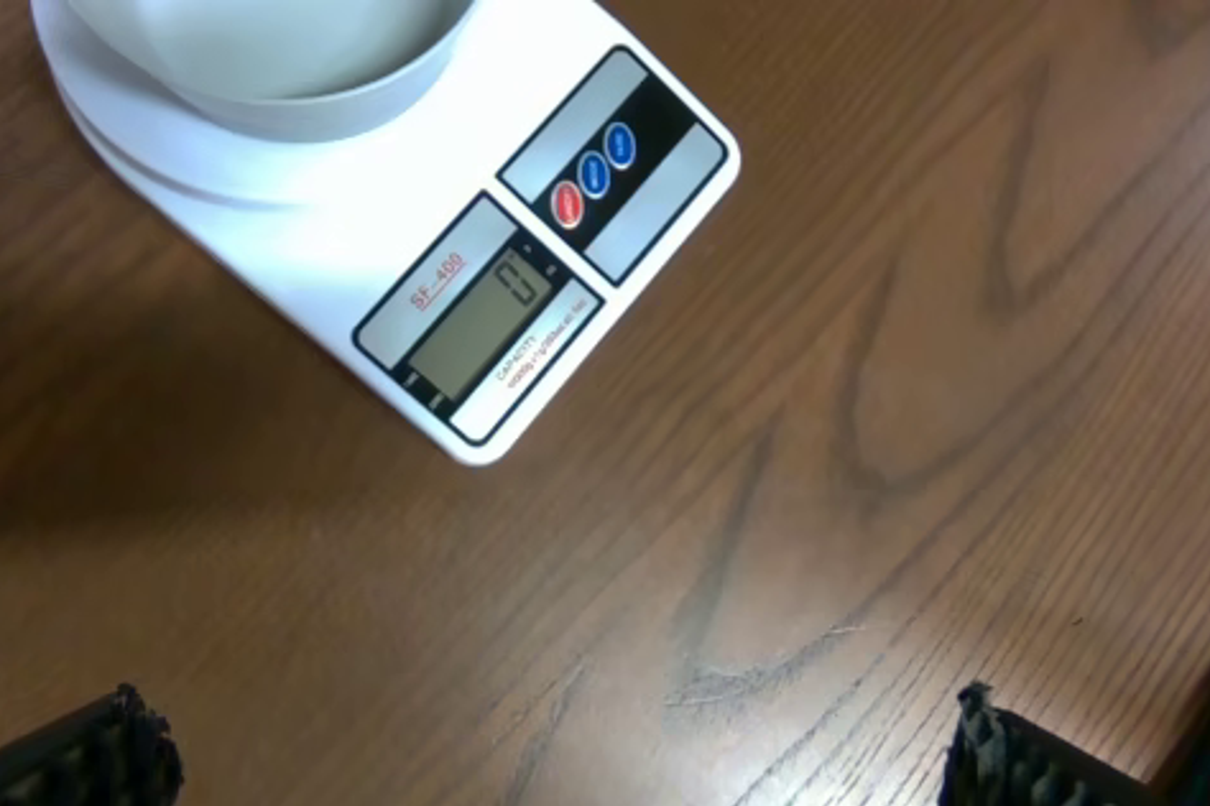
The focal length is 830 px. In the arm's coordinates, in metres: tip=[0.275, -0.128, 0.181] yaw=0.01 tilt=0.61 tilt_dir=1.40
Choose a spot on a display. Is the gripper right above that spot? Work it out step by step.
Display: pixel (493, 309)
Spot straight below the gripper: (490, 636)
Offset right in the image ≈ -0.002 m
Offset up in the image ≈ 0.107 m
Image right, in the arm's axes = (cos(yaw), sin(yaw)) = (cos(0.01), sin(0.01)) = (1.000, 0.010)
Image up, in the arm's axes = (-sin(yaw), cos(yaw)) = (-0.010, 1.000)
Move = offset right × image right + offset up × image up = -0.002 × (1.000, 0.010) + 0.107 × (-0.010, 1.000) = (-0.003, 0.107) m
Goal = tip + move = (0.275, -0.128) + (-0.003, 0.107) = (0.272, -0.021) m
Length of the move = √((-0.003)² + 0.107²) = 0.107 m
Lined up (within 0.02 m)? 0.107 ≥ 0.02, so no
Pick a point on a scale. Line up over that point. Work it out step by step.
Scale: pixel (453, 241)
Spot straight below the gripper: (490, 636)
Offset right in the image ≈ -0.017 m
Offset up in the image ≈ 0.128 m
Image right, in the arm's axes = (cos(yaw), sin(yaw)) = (cos(0.01), sin(0.01)) = (1.000, 0.010)
Image up, in the arm's axes = (-sin(yaw), cos(yaw)) = (-0.010, 1.000)
Move = offset right × image right + offset up × image up = -0.017 × (1.000, 0.010) + 0.128 × (-0.010, 1.000) = (-0.018, 0.128) m
Goal = tip + move = (0.275, -0.128) + (-0.018, 0.128) = (0.257, 0.000) m
Length of the move = √((-0.018)² + 0.128²) = 0.129 m
Lined up before the move (within 0.02 m)? 0.129 ≥ 0.02, so no
